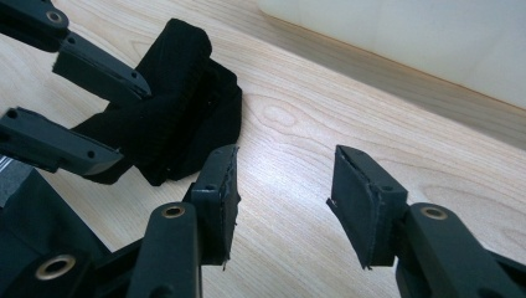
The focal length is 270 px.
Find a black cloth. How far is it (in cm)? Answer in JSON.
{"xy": [165, 132], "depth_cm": 14.4}
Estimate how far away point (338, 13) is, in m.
0.170
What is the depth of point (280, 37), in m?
0.210
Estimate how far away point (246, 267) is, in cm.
14.6
